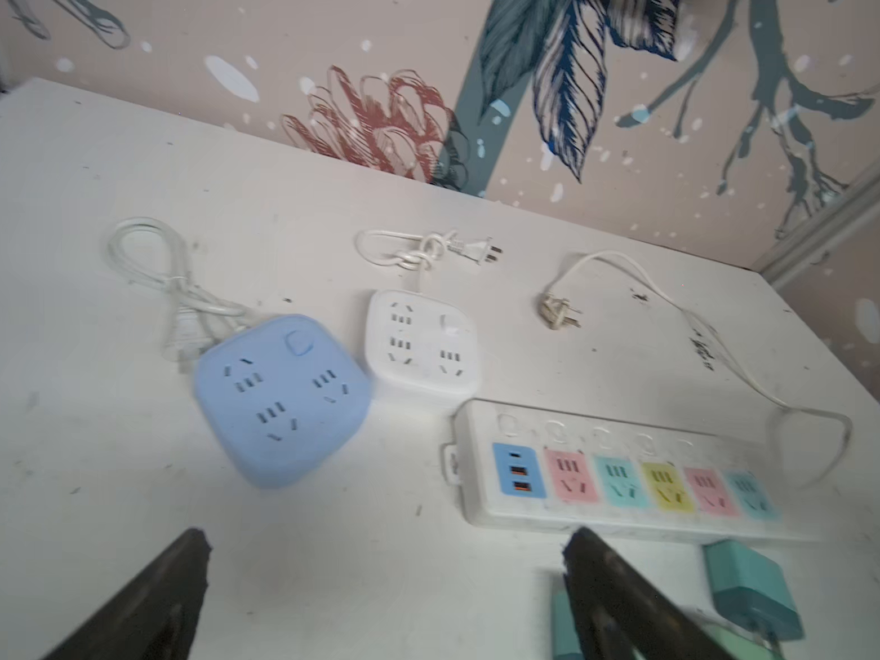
Question: Making a two-panel strip of the teal plug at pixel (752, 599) and the long white power strip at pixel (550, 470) arranged as they are in the photo, which panel goes on the right, the teal plug or the long white power strip? Answer in JSON.
Answer: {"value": "the teal plug"}

Question: Pulling the teal plug toward the side edge of the photo it's farthest from: right or left? Answer in JSON.
Answer: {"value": "left"}

